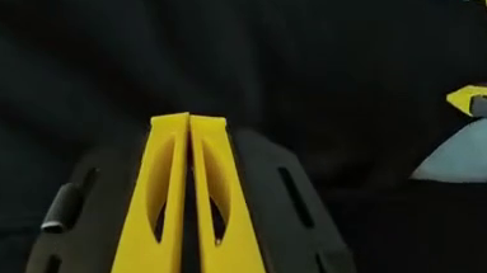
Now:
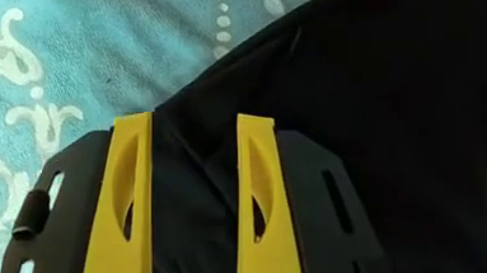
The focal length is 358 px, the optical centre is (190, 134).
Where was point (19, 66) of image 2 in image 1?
out of view
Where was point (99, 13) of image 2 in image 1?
out of view
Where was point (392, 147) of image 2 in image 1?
[132, 25]
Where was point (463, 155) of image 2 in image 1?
[227, 70]
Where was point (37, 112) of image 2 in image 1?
out of view
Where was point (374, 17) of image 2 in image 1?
out of view
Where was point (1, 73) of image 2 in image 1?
out of view
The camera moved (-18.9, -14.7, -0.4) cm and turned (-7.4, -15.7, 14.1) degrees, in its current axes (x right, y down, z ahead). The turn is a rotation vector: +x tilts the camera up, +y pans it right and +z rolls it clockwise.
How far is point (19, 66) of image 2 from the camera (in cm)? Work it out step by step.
Same point in image 1: out of view, so can't triangulate
Depth ≈ 32.2 cm
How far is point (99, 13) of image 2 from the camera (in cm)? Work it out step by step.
Same point in image 1: out of view, so can't triangulate
Depth ≈ 34.1 cm
